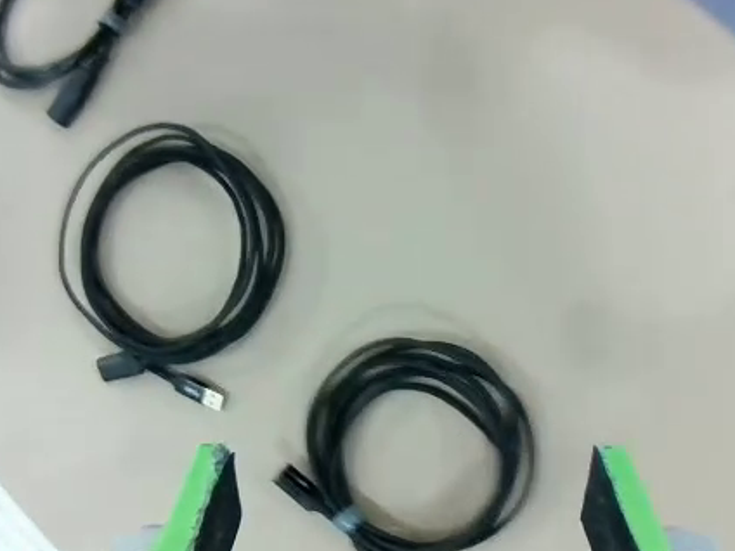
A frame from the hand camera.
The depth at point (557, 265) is 37.1 cm.
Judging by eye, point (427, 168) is 38.6 cm from the camera.
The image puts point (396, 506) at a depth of 37.3 cm.
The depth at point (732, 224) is 35.6 cm.
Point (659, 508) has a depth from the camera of 35.0 cm.
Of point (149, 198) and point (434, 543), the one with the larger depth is point (149, 198).
